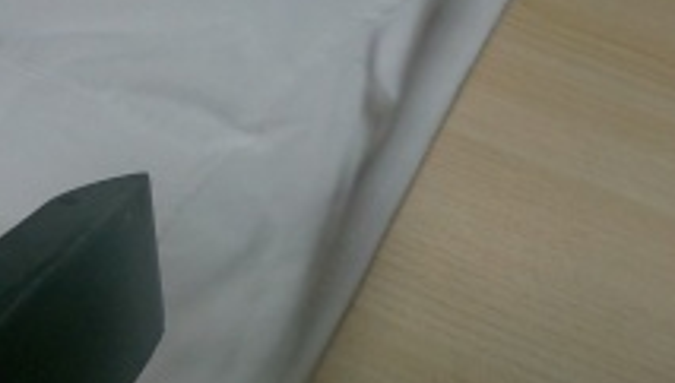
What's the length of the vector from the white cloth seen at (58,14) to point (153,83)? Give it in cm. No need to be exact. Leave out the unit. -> 4
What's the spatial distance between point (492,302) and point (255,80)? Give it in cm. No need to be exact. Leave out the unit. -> 9
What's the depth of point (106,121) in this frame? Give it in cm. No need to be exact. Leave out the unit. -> 18
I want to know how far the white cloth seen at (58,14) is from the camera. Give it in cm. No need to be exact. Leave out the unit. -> 20
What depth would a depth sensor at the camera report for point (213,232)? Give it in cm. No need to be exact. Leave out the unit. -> 17
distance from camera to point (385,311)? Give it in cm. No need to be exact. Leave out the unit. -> 15
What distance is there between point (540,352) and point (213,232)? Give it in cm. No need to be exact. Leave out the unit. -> 8
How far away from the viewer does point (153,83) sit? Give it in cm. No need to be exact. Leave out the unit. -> 19
